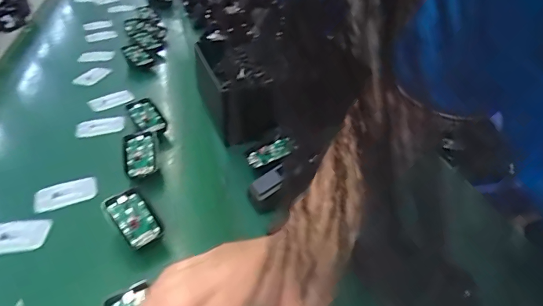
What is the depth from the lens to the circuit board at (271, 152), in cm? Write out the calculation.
Opposite edges: (248, 164), (294, 141)
True span across the view ≈ 6.6 cm
Span in the image = √((294 - 248)² + (164 - 141)²) = 51 px
Focal length ≈ 390 px
Distance from the camera = focal length × true span / span in the image = 390 × 6.6 / 51 = 50.5 cm
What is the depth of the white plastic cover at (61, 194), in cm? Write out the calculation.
Opposite edges: (33, 203), (97, 184)
True span across the view ≈ 8.3 cm
Span in the image = √((97 - 33)² + (203 - 184)²) = 67 px
Distance from the camera = focal length × true span / span in the image = 390 × 8.3 / 67 = 48.3 cm
